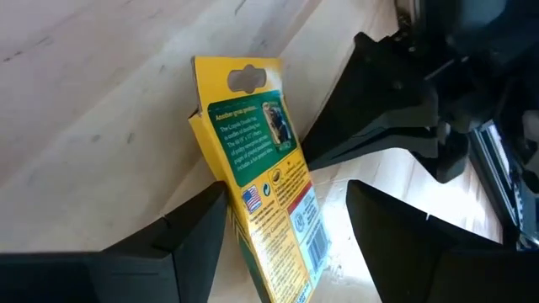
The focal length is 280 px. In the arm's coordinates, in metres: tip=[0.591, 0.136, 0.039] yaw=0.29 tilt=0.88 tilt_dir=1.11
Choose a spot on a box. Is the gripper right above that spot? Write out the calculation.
Box: pixel (253, 169)
Where the gripper would land: (269, 199)
Gap right in the image: about -0.010 m
Gap up in the image: about 0.012 m
Image right, in the arm's axes = (cos(yaw), sin(yaw)) = (cos(0.29), sin(0.29)) = (0.958, 0.286)
Image up, in the arm's axes = (-sin(yaw), cos(yaw)) = (-0.286, 0.958)
Move = gap right * image right + gap up * image up = -0.010 * (0.958, 0.286) + 0.012 * (-0.286, 0.958) = (-0.013, 0.009) m
New position = tip + move = (0.591, 0.136) + (-0.013, 0.009) = (0.578, 0.145) m
Length of the move = sqrt((-0.013)^2 + 0.009^2) = 0.016 m
Lined up (within 0.02 m)? 0.016 < 0.02, so yes
